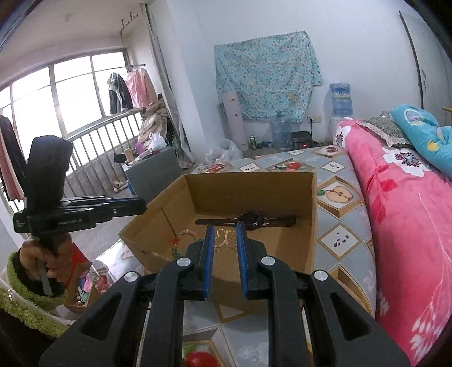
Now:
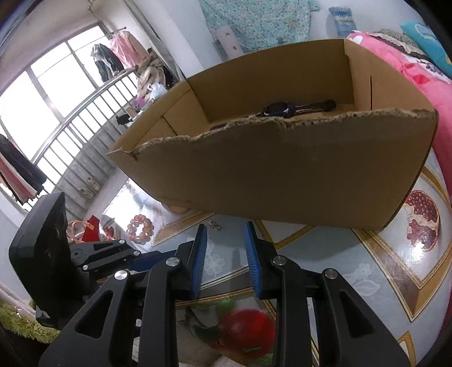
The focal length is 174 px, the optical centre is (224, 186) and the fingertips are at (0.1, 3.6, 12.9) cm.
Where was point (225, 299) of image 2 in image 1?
[188, 344]
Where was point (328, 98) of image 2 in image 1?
[293, 213]
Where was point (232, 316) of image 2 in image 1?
[193, 354]
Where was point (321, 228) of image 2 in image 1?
[252, 315]
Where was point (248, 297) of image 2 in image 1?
[203, 345]
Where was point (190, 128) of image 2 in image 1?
[181, 218]
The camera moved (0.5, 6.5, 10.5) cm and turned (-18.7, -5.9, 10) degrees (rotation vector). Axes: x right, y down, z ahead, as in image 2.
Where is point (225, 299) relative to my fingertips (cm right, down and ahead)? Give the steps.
Match in image 1: (188, 344)
Lens distortion: too large to triangulate
Depth ≈ 13.2 cm
Right of the camera ≈ 0.0 cm
Down from the camera ≈ 10.0 cm
From the fingertips = (right, down, depth) − fingertips = (0.0, 10.0, 13.2) − (0.1, 3.6, 12.9) = (-0.1, 6.4, 0.3) cm
If I closed now, would that point be between the fingertips? no
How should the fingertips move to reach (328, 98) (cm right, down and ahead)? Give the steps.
Match in image 1: (293, 213)
Lens distortion: too large to triangulate
Depth ≈ 22.0 cm
Right of the camera ≈ 17.0 cm
Down from the camera ≈ -14.3 cm
From the fingertips = (right, down, depth) − fingertips = (17.0, -14.3, 22.0) − (0.1, 3.6, 12.9) = (16.9, -17.9, 9.1) cm
If I closed now, would that point be between the fingertips? no
